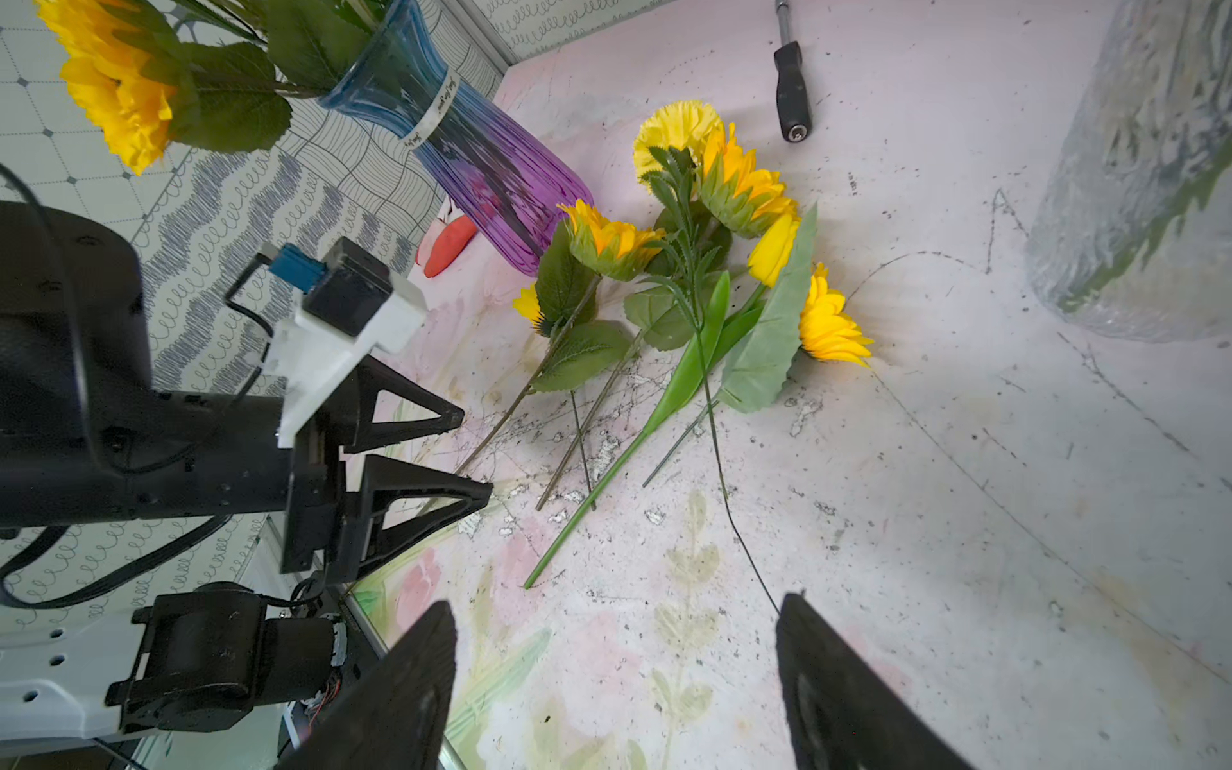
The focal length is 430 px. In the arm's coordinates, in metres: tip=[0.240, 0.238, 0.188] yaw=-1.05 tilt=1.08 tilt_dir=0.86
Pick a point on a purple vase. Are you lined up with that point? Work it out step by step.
Purple vase: at (507, 180)
Where the gripper would land if lowered straight down: (795, 634)
Offset right in the picture ~ -0.145 m
Offset up in the picture ~ 0.308 m
Picture right, in the arm's axes = (cos(yaw), sin(yaw)) = (cos(-1.05), sin(-1.05)) = (0.498, -0.867)
Picture up, in the arm's axes = (-sin(yaw), cos(yaw)) = (0.867, 0.498)
Move = offset right * picture right + offset up * picture up = -0.145 * (0.498, -0.867) + 0.308 * (0.867, 0.498) = (0.195, 0.279) m
New position = tip + move = (0.240, 0.238) + (0.195, 0.279) = (0.435, 0.517) m
Length of the move = sqrt(0.195**2 + 0.279**2) = 0.340 m
Lined up (within 0.02 m)? 0.340 >= 0.02, so no
